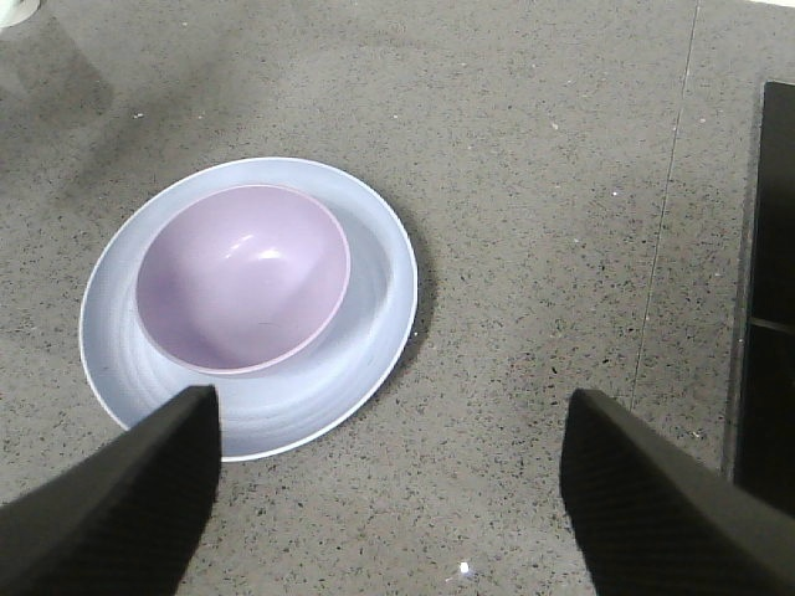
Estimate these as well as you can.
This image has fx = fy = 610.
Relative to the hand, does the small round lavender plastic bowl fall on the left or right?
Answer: Left.
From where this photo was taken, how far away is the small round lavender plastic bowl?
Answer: 0.422 meters.
